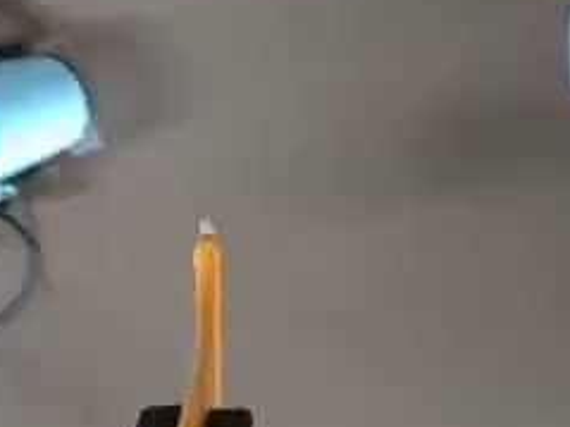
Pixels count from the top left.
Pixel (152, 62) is 0 millimetres above the table.
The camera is 370 millimetres above the table.
